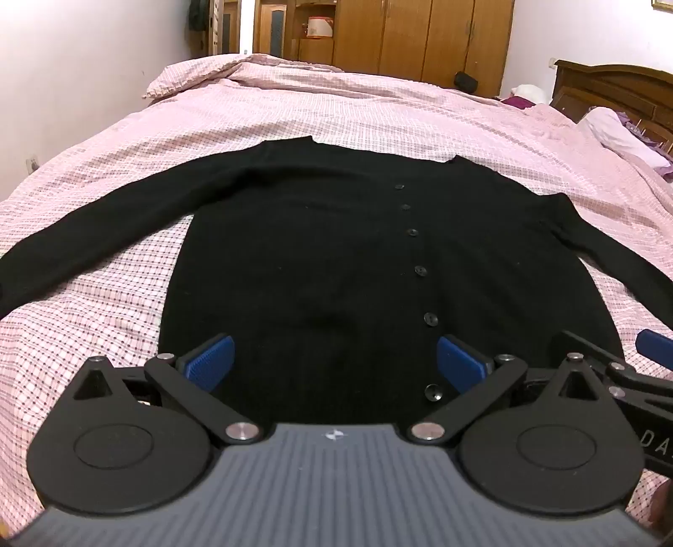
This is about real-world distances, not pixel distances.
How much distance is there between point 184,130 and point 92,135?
1699mm

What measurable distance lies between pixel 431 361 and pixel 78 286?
12.25 inches

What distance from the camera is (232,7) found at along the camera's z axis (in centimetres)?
262.1

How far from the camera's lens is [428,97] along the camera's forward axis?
3.316ft

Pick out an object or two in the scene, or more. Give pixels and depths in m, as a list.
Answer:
- wardrobe [420, 38]: 2.267 m
- cardigan [336, 261]: 0.271 m
- bed [378, 110]: 0.788 m

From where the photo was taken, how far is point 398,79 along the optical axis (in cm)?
111.5

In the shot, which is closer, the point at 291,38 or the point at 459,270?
the point at 459,270

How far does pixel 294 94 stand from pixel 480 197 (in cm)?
73.1

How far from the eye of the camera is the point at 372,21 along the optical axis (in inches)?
86.28

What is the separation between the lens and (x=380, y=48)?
2.36 m

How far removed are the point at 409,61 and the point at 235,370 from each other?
3.10m

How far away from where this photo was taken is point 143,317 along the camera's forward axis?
0.21m

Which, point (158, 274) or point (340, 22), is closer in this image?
point (158, 274)

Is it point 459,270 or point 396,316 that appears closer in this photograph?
point 396,316

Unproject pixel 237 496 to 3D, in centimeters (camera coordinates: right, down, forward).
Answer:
(-1.8, 4.1, 4.4)

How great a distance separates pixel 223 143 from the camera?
48.2 centimetres

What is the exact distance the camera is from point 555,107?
150.9 cm

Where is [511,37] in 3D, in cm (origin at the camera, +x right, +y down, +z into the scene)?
(174.6, -228.5, 210.5)
